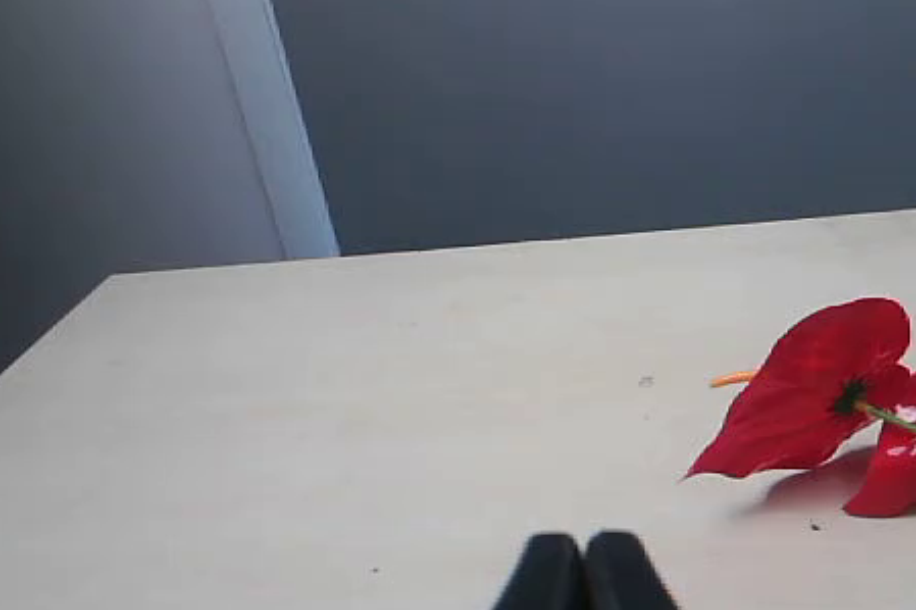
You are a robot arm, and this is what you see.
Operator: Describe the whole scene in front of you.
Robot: A pale, mostly bare tabletop fills the lower part of the view, with red artificial-looking flowers lying at its right side. The tips of my dark gripper show at the bottom edge. Behind the table are dark grey-blue surfaces with a lighter, slanted strip on the left.
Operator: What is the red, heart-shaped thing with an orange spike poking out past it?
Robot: An anthurium flower, probably artificial
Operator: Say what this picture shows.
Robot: A wrist camera view of a light tabletop with red flowers at the right edge and dark gripper tips at the bottom.
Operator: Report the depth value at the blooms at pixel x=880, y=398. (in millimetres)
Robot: Somewhere near 424 mm.
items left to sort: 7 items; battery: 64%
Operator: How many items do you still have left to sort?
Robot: 7 items
